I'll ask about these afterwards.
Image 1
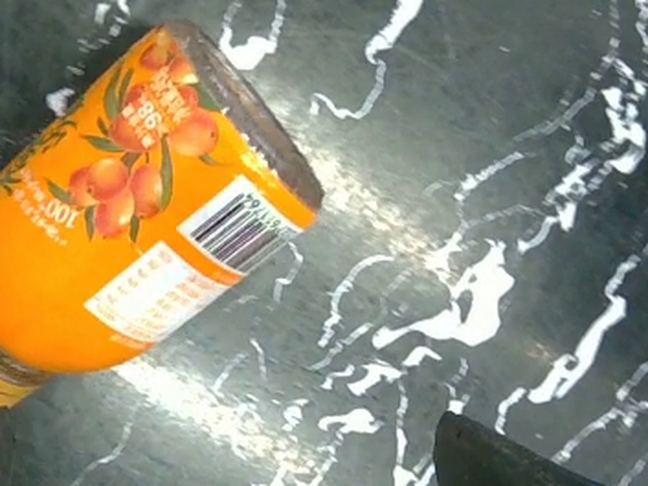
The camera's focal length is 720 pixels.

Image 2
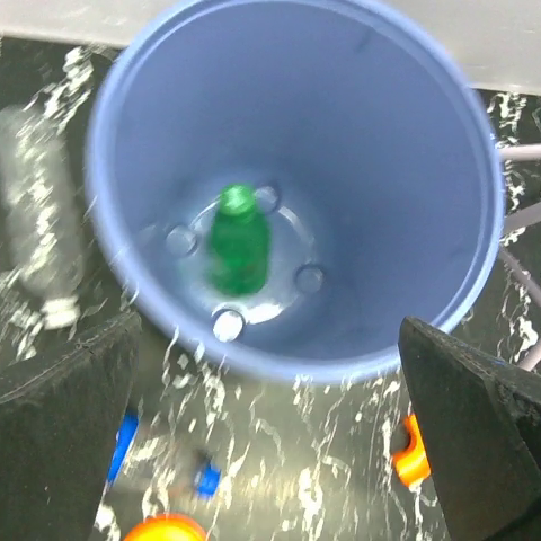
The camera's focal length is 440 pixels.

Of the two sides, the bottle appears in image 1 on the left.
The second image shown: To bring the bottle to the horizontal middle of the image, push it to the right.
